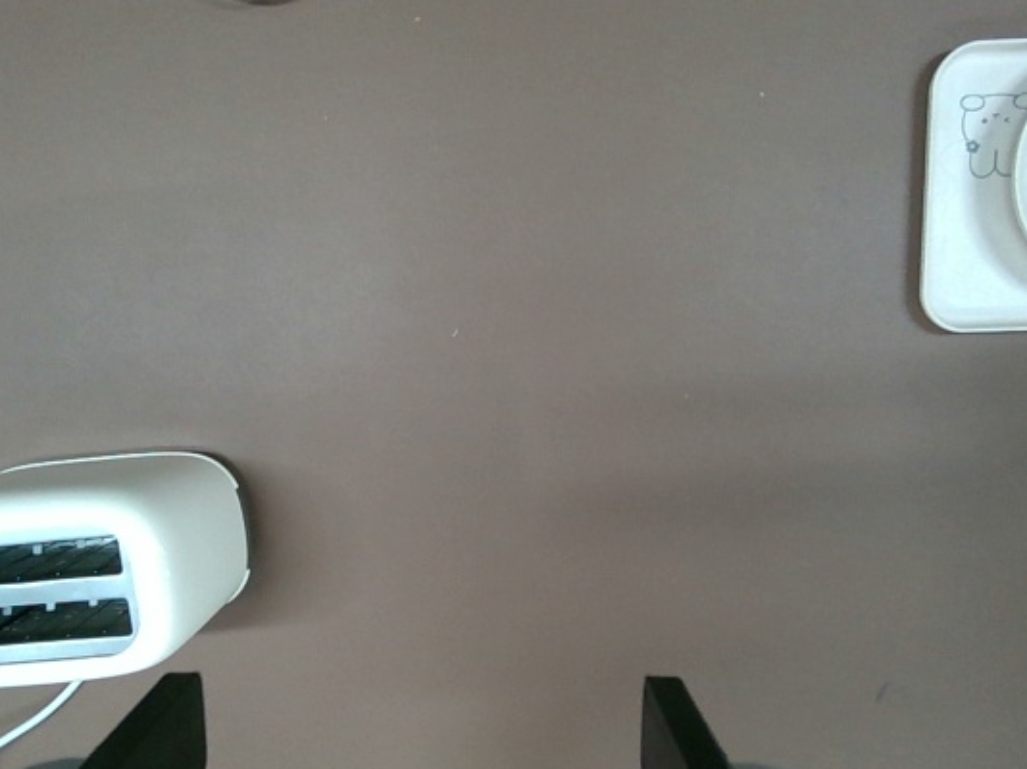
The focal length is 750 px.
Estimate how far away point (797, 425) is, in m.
0.611
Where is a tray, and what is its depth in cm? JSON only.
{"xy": [987, 281], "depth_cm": 59.0}
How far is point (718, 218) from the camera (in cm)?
59.0
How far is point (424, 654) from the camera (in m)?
0.638
